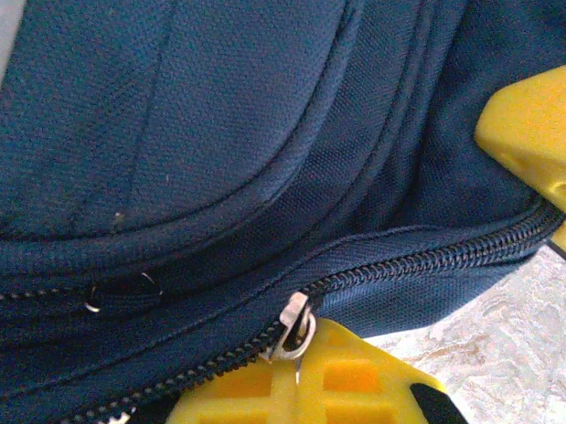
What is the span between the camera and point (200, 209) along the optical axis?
0.228ft

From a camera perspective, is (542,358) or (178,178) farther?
(542,358)

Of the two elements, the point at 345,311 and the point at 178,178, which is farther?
the point at 345,311

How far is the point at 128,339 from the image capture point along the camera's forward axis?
66mm

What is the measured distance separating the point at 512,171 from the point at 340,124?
45mm

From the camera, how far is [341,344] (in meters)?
0.08

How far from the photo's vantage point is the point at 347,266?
76 mm

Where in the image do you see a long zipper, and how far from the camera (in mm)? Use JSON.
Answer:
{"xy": [423, 259], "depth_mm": 78}

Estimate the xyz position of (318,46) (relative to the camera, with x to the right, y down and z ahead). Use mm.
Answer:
(7, -33, 70)

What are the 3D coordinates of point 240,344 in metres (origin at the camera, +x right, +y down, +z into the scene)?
(-0.008, 0.025, 0.067)

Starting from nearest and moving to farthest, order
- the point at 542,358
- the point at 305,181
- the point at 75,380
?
the point at 75,380
the point at 305,181
the point at 542,358

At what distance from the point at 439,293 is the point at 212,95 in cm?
7.0

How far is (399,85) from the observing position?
0.298 feet

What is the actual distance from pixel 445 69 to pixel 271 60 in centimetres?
5.8

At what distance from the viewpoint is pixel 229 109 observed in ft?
0.22

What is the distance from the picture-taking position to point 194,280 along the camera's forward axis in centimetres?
7.7

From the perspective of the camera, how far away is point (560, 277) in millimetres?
199
